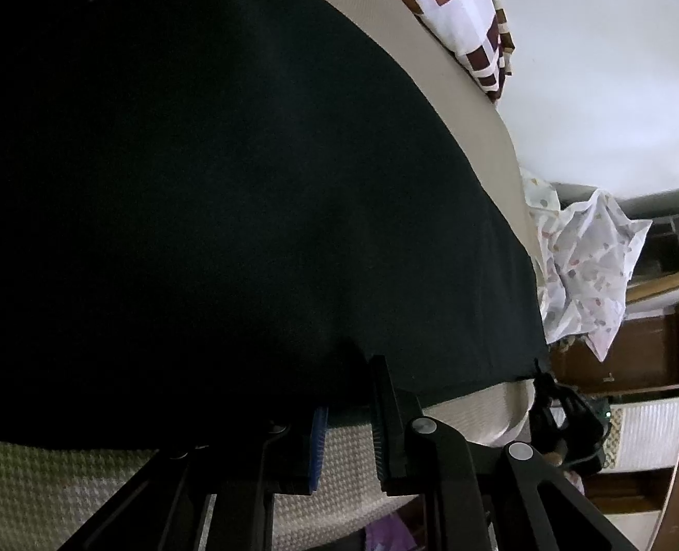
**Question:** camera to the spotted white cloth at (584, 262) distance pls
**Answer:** 81.8 cm.

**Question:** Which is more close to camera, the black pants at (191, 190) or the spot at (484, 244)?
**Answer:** The black pants at (191, 190).

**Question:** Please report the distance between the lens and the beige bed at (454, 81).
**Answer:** 35.2 cm.

